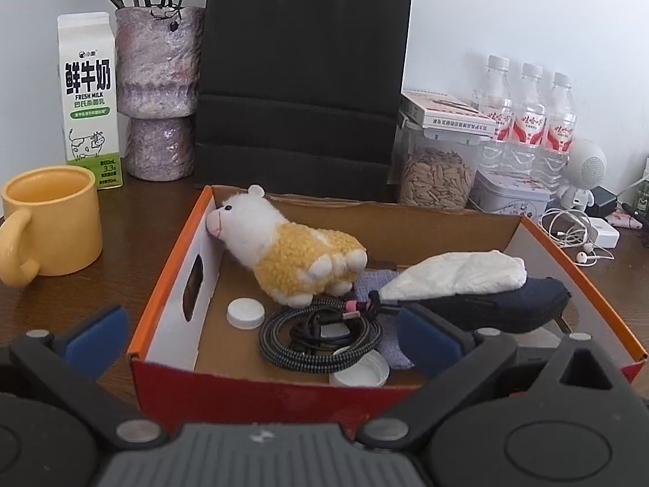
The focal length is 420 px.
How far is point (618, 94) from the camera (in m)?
0.521
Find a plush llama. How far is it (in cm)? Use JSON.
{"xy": [295, 263], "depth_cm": 30.6}
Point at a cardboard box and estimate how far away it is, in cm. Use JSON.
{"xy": [220, 380], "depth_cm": 18.5}
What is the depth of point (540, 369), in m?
0.077
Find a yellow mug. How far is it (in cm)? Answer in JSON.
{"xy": [50, 232], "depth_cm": 33.5}
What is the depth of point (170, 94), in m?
0.520
